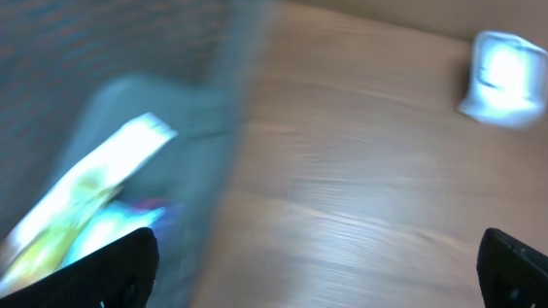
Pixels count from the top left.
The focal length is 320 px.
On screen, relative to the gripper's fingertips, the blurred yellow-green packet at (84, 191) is higher.
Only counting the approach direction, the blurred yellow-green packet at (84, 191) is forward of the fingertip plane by 25.2 cm.
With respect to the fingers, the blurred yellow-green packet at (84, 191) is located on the left.
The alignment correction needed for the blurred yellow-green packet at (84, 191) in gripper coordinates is 29.0 cm left and 16.8 cm down.
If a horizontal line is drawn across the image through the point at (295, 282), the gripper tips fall above it.
